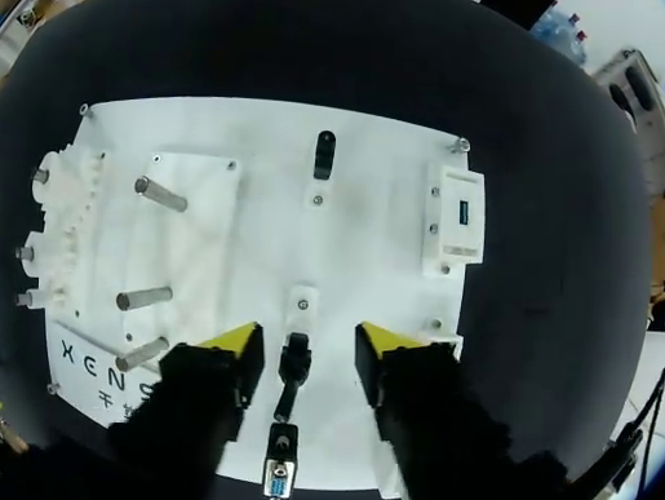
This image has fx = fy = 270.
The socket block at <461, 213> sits 5.1in from the camera.
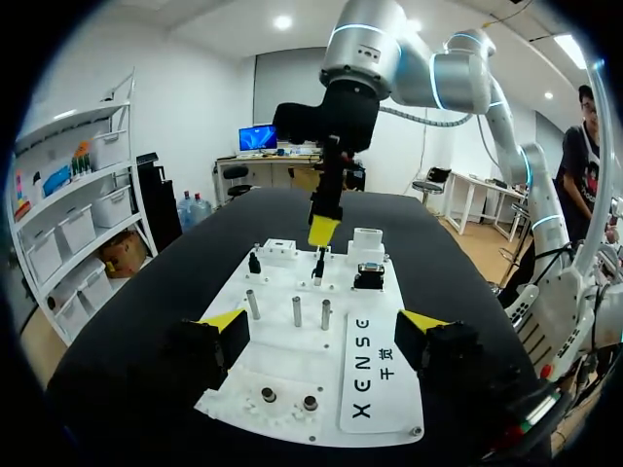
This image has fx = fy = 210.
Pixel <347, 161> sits 7.9in from the camera.
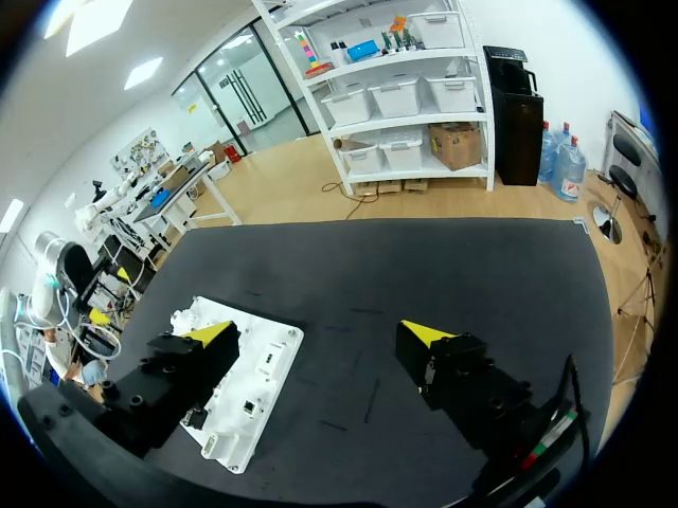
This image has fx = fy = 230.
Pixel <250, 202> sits 91.6in from the camera.
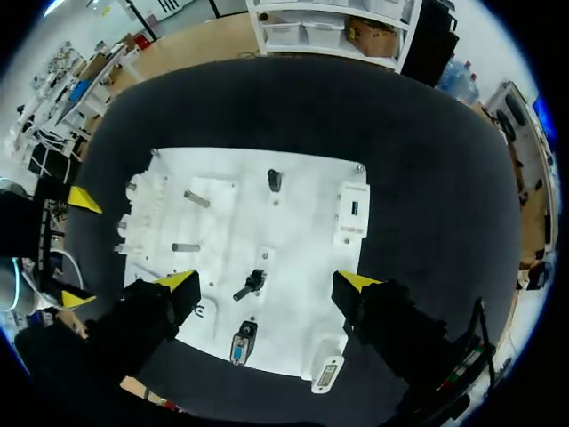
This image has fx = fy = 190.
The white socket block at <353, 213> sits 6.3in from the camera.
